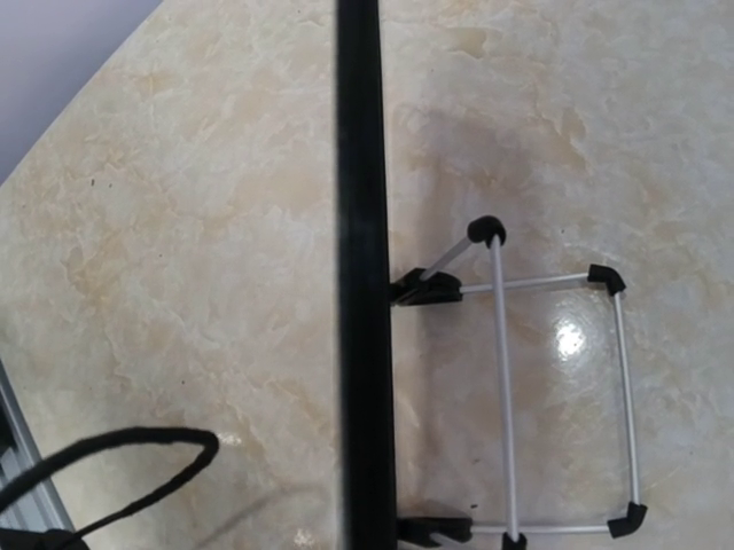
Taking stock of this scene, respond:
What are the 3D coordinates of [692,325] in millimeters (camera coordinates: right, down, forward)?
(199, 31, 323)

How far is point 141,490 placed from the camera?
428mm

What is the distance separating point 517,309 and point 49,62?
571mm

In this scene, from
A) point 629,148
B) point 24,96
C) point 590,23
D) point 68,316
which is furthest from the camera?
point 24,96

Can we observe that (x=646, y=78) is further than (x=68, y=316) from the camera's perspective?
No

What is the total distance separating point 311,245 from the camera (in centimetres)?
43.3

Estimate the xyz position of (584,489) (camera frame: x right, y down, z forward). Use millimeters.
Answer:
(131, 127, 320)

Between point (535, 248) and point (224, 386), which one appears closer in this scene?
point (535, 248)

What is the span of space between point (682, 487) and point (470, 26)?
36.0 cm

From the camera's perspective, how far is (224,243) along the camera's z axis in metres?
0.463

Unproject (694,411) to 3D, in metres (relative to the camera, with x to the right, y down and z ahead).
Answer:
(0.195, 0.080, 0.310)

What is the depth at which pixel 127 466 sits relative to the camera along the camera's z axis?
0.439 m

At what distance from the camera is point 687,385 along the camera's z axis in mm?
315

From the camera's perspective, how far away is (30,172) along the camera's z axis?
595 millimetres

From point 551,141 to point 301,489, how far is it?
0.964 feet

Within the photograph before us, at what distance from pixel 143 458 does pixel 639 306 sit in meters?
0.377

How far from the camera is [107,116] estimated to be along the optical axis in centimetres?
56.7

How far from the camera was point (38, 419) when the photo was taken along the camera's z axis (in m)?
0.489

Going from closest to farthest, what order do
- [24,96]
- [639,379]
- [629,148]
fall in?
[639,379] → [629,148] → [24,96]

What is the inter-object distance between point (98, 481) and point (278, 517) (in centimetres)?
17.3

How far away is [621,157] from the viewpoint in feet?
1.202

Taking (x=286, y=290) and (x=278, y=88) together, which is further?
(x=278, y=88)

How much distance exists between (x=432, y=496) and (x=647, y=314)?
17.4 cm
